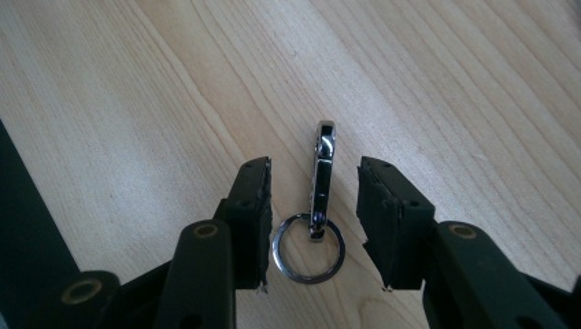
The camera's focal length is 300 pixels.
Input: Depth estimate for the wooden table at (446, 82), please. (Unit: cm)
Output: 13.2
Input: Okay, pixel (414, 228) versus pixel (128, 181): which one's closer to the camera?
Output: pixel (414, 228)
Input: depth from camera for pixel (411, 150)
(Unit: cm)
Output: 12.9
